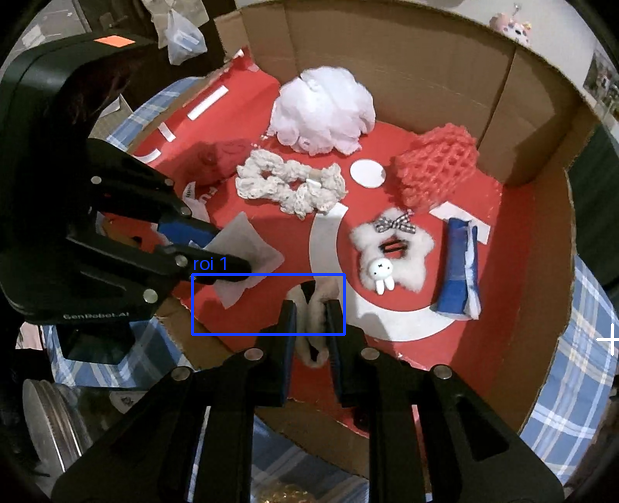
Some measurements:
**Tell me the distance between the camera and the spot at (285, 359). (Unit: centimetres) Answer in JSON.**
{"estimate_cm": 7.7}

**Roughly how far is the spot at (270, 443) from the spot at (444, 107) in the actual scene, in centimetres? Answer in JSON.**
{"estimate_cm": 29.9}

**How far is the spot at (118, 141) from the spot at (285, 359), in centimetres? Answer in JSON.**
{"estimate_cm": 49.0}

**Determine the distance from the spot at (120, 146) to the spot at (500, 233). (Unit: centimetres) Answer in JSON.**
{"estimate_cm": 55.2}

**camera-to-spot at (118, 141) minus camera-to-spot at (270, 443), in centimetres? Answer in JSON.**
{"estimate_cm": 19.7}

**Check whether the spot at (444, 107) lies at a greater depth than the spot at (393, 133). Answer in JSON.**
{"estimate": false}

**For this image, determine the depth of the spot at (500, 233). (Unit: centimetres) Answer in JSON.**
{"estimate_cm": 15.4}

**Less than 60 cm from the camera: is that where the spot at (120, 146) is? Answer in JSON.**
{"estimate": true}

